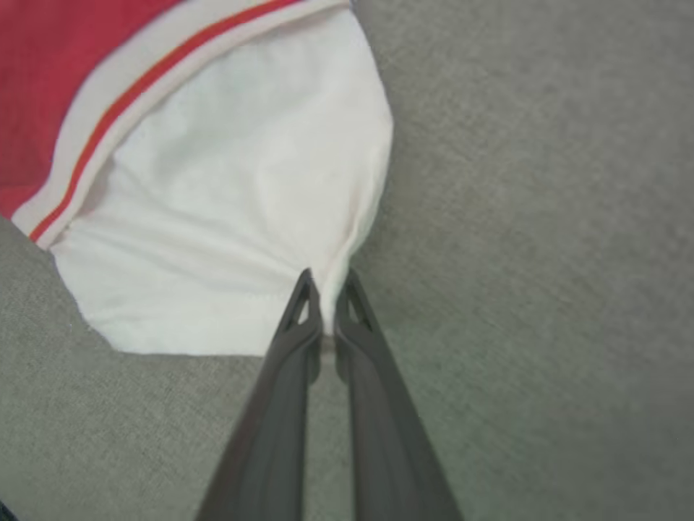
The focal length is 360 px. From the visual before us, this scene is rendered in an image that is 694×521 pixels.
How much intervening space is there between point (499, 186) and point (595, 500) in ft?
0.356

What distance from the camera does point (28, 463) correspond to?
13.6 cm

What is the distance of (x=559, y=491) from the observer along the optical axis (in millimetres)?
117

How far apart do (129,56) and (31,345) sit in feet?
0.410

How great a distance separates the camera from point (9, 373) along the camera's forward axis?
0.137 m

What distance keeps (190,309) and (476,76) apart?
13.4 centimetres

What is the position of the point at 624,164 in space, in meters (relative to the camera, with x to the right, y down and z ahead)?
(0.096, -0.033, 0.124)

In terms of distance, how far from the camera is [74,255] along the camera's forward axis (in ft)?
0.419

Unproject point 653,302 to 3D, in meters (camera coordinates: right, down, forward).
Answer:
(0.101, 0.014, 0.119)

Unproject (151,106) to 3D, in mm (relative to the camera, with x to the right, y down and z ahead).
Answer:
(-73, -58, 125)

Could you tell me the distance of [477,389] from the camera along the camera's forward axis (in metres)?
0.119

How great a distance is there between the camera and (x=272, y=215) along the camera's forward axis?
0.120 metres

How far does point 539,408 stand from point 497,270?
47mm

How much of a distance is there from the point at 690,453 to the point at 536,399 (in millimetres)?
53

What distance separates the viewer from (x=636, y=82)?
0.128 metres

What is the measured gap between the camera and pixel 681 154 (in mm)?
124

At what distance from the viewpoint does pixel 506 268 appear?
122 millimetres

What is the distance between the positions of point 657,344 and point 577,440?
0.134 feet
